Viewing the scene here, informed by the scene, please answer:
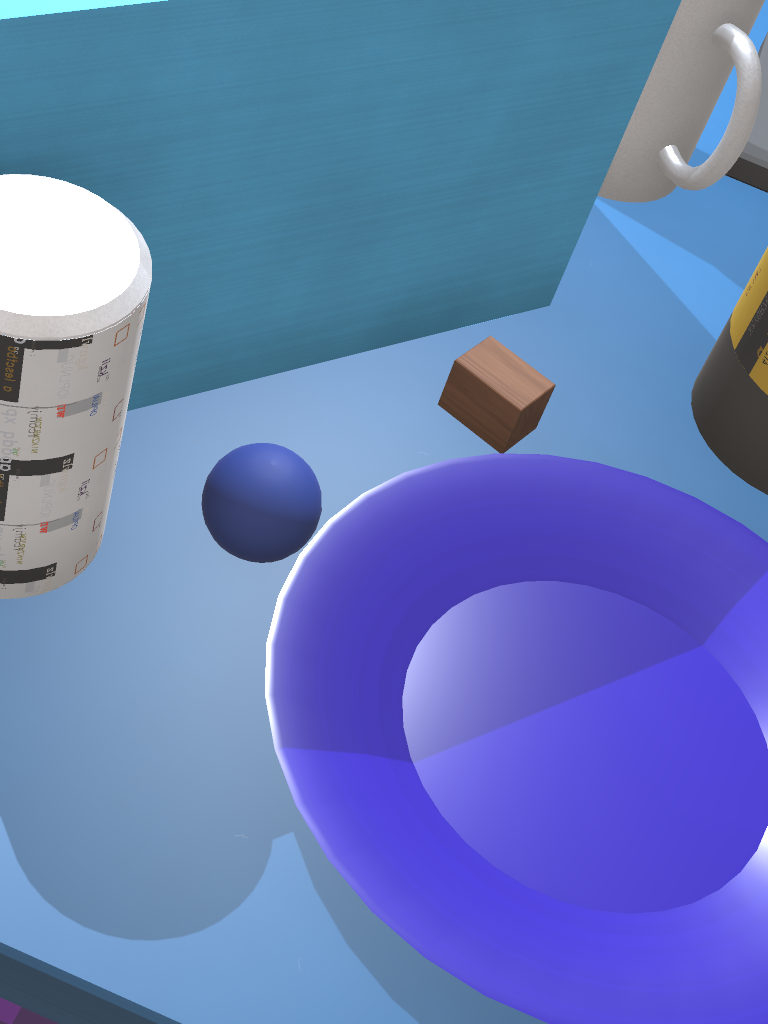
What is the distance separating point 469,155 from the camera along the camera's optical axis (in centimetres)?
58.1

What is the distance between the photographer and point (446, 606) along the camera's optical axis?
559 millimetres

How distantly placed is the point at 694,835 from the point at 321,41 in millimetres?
273

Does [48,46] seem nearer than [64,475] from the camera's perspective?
Yes

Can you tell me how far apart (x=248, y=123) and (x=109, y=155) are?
47 mm

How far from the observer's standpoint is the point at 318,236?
0.57 metres

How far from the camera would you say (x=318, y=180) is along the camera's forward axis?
54.9 cm

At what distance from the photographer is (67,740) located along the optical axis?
495 millimetres

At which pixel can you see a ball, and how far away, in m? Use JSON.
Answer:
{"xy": [261, 502], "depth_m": 0.528}

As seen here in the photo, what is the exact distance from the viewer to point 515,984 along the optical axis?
460 mm

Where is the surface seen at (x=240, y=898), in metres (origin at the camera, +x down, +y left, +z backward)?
(0.111, 0.041, -0.475)

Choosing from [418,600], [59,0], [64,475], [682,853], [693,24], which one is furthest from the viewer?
[693,24]

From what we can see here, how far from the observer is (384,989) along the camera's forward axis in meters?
0.47

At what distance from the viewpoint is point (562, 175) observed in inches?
24.40

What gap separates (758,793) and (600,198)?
30.9 centimetres

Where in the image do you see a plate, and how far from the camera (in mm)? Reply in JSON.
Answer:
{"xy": [540, 733], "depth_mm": 535}

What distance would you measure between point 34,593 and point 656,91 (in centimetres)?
35.4

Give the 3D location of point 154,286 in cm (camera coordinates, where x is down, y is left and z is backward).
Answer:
(-7.4, 7.6, -54.5)

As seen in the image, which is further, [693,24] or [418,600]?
[693,24]
